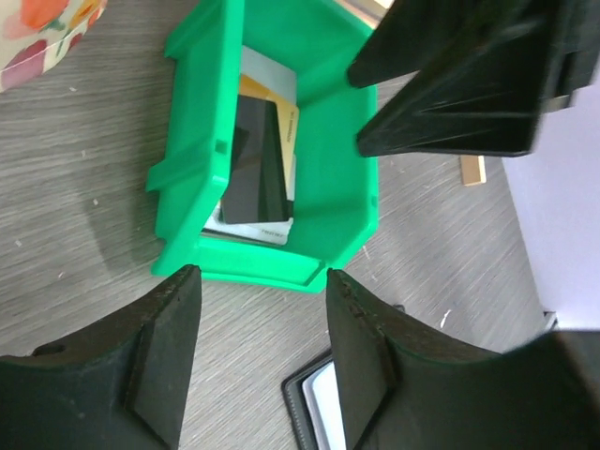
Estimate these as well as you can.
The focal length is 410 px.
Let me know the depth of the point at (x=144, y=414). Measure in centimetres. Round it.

8 centimetres

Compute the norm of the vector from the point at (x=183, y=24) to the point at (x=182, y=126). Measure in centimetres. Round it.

6 centimetres

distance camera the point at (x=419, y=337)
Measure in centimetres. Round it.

8 centimetres

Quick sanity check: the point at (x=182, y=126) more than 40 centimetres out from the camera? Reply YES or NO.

NO

